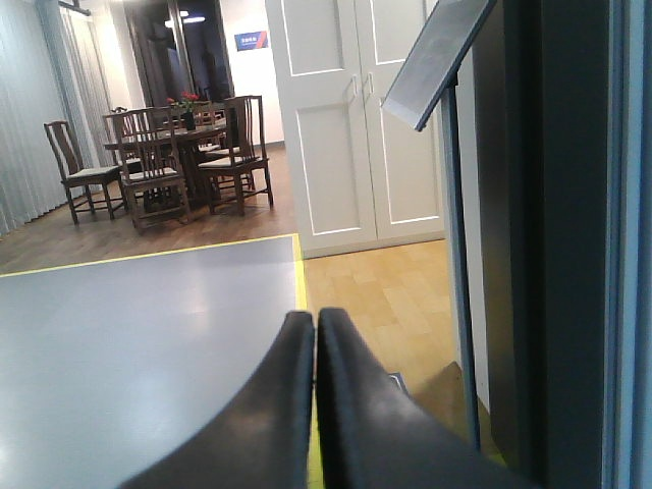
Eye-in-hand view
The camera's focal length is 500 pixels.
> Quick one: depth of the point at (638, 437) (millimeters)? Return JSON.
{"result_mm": 327}
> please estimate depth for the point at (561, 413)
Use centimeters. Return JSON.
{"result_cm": 34.4}
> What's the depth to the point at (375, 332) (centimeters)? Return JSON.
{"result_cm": 223.1}
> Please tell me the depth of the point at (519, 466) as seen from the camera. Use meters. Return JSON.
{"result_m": 0.403}
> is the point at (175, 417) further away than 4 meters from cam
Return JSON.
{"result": false}
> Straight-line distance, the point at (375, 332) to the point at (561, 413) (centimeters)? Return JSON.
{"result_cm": 192.4}
